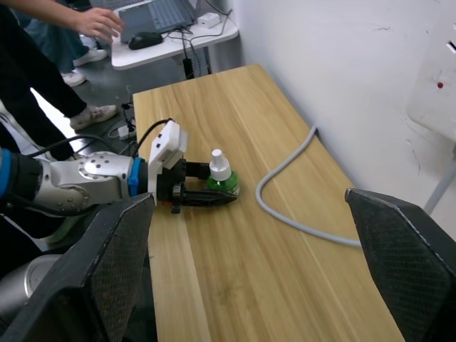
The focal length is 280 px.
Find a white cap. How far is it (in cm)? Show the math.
Position in the image: (221, 169)
Endpoints: (220, 150), (220, 180)
Size in pixels = 180 - 150 = 30 px
Real size ~ 4.2 cm
Depth = focal length * real size / size in pixels = 280 * 4.2 / 30 = 39.2 cm
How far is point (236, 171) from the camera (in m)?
0.438
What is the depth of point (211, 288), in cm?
32.2
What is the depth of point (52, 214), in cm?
32.8
